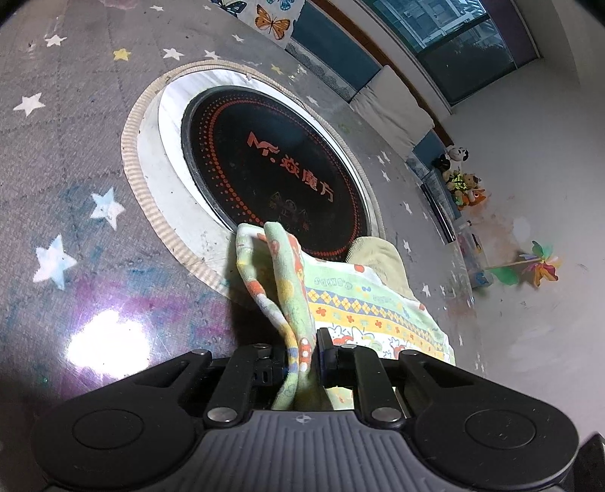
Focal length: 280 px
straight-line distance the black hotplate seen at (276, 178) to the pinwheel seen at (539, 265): 66 in
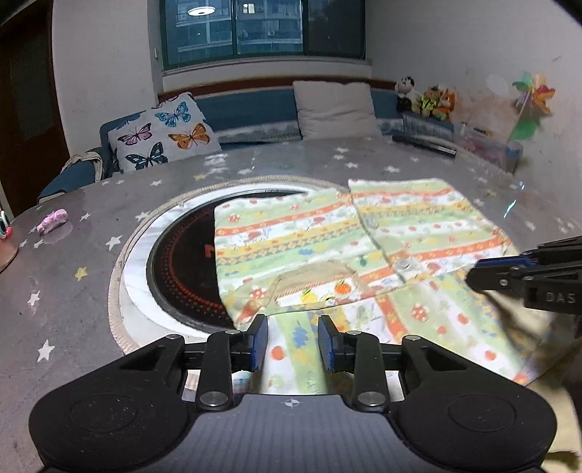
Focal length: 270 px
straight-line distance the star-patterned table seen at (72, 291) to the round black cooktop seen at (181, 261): 5 in
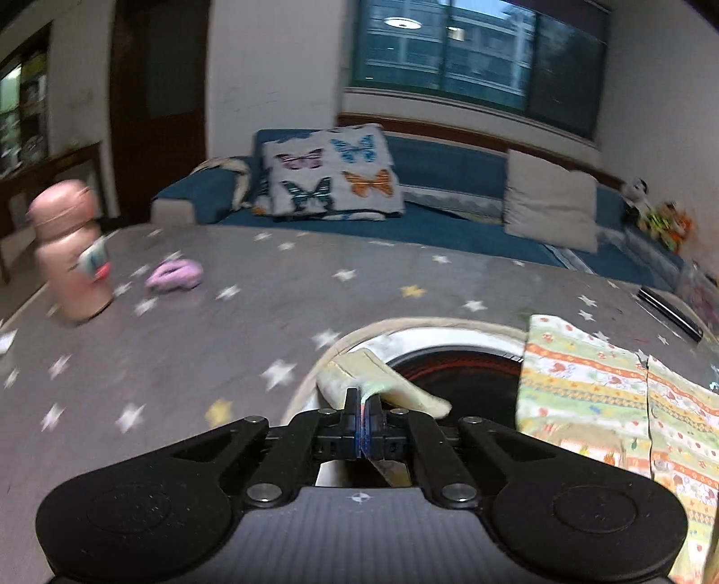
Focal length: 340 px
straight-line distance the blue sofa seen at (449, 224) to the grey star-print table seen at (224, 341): 57 in
